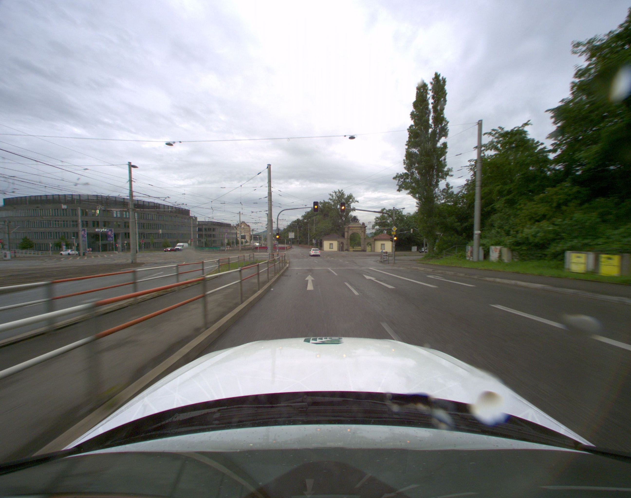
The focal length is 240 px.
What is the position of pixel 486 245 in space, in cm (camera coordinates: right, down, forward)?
(1365, -19, 1939)

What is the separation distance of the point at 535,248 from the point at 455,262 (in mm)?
6260

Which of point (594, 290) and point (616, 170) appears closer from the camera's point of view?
point (594, 290)

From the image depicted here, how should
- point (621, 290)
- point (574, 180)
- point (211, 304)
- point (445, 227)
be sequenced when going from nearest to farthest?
point (211, 304)
point (621, 290)
point (574, 180)
point (445, 227)

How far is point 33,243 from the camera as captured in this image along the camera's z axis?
75.1 meters

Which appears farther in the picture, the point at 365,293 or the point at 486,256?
the point at 486,256

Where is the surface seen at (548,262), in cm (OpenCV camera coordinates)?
(1270, 80, 1309)

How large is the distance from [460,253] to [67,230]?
109 meters

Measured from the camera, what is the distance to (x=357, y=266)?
21.3 metres

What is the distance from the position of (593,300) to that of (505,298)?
2154 mm

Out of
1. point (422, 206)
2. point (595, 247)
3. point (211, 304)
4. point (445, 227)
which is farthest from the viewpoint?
point (445, 227)

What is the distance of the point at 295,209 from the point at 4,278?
64.0ft

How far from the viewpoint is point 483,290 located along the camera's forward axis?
8.54 meters

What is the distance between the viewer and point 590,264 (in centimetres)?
1010

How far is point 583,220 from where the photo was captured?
14266 mm

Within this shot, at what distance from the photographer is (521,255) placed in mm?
15412

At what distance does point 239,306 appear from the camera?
6164 millimetres

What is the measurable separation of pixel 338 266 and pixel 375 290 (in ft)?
41.6

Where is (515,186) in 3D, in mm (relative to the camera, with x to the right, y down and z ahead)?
(17543, -5462, 21209)

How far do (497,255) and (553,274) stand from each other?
290 inches

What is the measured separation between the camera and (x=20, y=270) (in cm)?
1858

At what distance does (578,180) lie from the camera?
16380 millimetres

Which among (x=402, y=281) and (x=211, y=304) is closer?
(x=211, y=304)
